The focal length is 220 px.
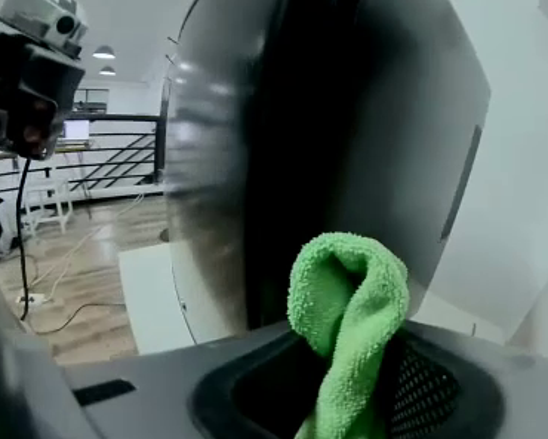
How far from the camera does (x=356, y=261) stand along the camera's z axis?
0.285 ft

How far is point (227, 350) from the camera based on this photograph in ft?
0.253

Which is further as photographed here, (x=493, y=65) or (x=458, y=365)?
(x=493, y=65)

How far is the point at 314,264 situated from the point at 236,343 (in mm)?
43

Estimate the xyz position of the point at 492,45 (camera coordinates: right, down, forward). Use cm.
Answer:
(55.1, -50.1, 31.7)

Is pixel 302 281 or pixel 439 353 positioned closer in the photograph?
pixel 439 353

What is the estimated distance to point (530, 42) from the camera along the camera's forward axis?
0.757ft

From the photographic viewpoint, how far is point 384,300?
0.078m

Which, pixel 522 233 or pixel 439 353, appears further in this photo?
pixel 522 233

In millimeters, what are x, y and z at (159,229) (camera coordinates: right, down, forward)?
(-1183, 99, 2345)

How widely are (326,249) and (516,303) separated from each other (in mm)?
573

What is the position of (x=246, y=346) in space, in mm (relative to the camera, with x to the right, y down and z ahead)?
(-12, 46, 80)

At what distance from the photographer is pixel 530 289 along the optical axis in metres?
0.264

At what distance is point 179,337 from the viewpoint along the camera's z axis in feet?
1.283

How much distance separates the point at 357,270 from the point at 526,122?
2.052 ft

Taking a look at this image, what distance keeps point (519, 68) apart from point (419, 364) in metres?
0.750

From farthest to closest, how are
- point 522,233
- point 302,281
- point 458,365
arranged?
1. point 522,233
2. point 302,281
3. point 458,365

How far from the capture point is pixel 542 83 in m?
0.233

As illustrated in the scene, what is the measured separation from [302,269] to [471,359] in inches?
2.71

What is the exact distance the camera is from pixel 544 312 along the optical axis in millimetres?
229

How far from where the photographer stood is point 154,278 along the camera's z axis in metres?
0.538

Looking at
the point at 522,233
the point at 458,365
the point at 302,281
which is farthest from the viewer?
the point at 522,233

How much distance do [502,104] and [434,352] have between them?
0.657m
